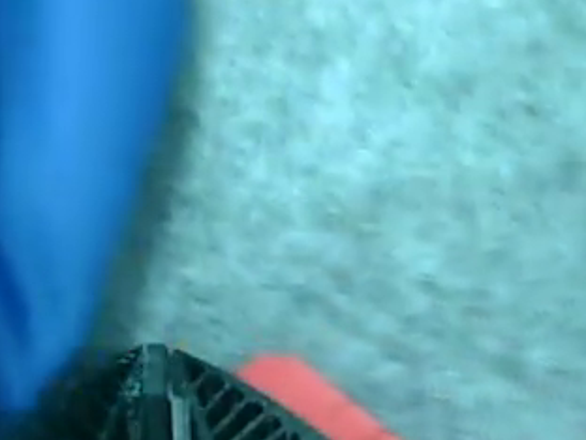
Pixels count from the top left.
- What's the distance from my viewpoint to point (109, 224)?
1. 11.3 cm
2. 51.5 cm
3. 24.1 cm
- 1.
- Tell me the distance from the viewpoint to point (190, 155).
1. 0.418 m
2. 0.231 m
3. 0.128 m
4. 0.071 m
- 3.
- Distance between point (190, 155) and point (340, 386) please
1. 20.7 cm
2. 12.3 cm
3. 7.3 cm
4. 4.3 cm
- 4.
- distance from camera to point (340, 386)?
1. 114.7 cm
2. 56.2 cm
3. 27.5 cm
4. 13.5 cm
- 4.
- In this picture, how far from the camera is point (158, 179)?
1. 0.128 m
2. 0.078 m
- 1.
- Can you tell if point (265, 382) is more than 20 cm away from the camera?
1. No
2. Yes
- 1.
